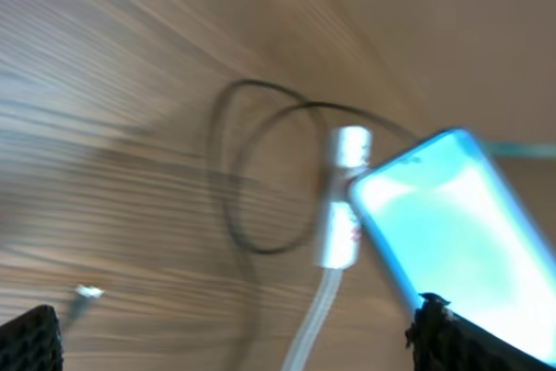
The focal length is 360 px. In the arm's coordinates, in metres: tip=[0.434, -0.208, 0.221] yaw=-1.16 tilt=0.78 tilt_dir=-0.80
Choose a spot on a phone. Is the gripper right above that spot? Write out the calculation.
Phone: at (452, 231)
Spot straight below the gripper: (13, 194)
Error right in the picture ≈ 0.125 m
Error up in the picture ≈ 0.006 m, after correcting for the viewing angle (in raw pixels, the point is below the landing spot)
Picture right, in the arm's axes = (cos(yaw), sin(yaw)) = (cos(-1.16), sin(-1.16)) = (0.399, -0.917)
Picture up, in the arm's axes = (-sin(yaw), cos(yaw)) = (0.917, 0.399)
Move = error right * picture right + error up * picture up = 0.125 * (0.399, -0.917) + 0.006 * (0.917, 0.399) = (0.055, -0.112) m
Goal = tip + move = (0.434, -0.208) + (0.055, -0.112) = (0.489, -0.320) m
Distance to move = sqrt(0.055^2 + (-0.112)^2) = 0.125 m
Lined up (within 0.02 m)? 0.125 >= 0.02, so no
